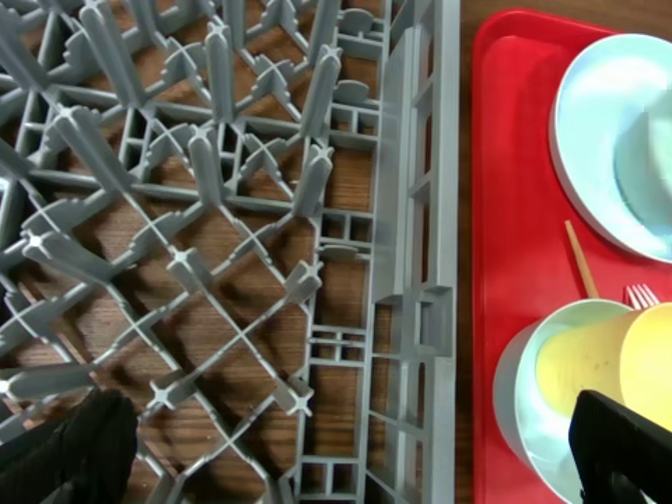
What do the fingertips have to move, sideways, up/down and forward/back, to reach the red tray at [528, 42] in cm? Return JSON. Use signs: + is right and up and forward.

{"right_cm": 13.8, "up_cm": 6.5, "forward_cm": 32.3}

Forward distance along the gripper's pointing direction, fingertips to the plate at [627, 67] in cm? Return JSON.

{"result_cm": 32.2}

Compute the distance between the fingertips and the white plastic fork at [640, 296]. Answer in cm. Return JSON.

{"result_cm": 31.6}

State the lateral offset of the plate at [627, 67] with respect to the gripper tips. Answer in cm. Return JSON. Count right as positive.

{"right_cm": 22.2}

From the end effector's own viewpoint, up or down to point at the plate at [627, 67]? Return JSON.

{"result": "up"}

